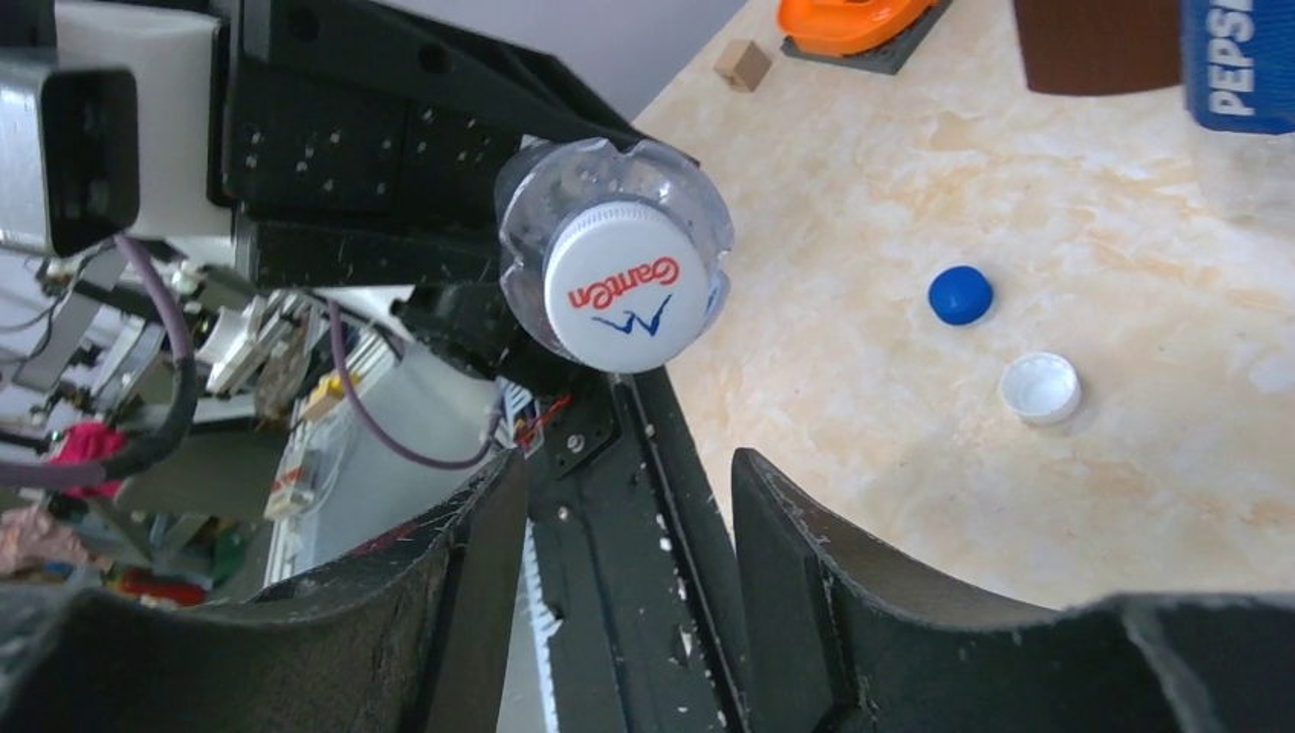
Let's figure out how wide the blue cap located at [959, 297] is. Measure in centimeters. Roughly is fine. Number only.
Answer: 3
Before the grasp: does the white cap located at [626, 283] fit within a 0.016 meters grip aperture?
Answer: No.
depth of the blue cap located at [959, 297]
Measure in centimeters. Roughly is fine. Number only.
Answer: 34
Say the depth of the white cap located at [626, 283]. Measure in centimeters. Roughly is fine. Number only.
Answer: 12
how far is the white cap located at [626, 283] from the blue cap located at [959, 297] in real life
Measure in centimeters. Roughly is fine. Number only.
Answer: 27
